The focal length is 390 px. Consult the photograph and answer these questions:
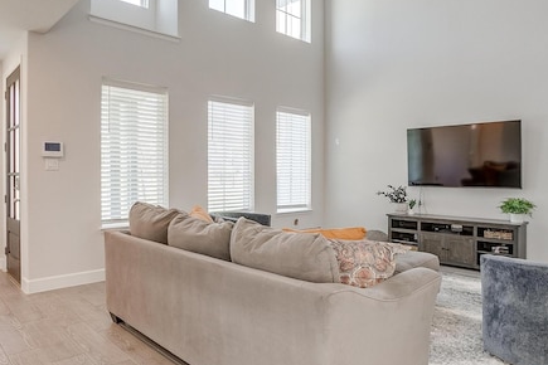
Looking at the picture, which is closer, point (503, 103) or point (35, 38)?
point (35, 38)

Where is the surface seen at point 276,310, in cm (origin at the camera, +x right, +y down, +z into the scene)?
(1, 54, 167)

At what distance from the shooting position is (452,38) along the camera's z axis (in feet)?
17.7

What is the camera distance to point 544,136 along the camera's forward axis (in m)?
4.70

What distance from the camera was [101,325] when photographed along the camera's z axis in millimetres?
3008

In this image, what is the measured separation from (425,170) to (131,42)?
13.7 feet

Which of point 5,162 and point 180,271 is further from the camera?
point 5,162

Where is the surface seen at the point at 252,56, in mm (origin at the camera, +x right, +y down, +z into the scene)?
(-322, -1874, 5762)

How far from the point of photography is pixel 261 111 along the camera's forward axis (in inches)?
233

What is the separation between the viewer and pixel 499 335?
2.47 meters

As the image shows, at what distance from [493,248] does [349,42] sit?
12.6ft

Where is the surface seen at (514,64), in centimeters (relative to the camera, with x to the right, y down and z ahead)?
(295, -145, 489)

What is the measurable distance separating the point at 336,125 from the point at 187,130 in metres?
2.84

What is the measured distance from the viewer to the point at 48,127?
3869 millimetres

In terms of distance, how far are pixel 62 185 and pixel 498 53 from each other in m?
5.38

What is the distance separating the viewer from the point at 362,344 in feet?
5.44

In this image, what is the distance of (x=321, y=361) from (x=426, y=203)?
463 centimetres

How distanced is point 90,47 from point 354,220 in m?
4.56

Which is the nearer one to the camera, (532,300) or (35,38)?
(532,300)

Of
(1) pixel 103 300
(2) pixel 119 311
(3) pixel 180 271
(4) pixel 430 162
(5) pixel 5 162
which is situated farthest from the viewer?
(4) pixel 430 162

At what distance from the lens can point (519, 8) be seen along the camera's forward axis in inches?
191

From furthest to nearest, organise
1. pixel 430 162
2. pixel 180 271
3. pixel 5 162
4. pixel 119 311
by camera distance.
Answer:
pixel 430 162, pixel 5 162, pixel 119 311, pixel 180 271

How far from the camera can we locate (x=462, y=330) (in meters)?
2.96
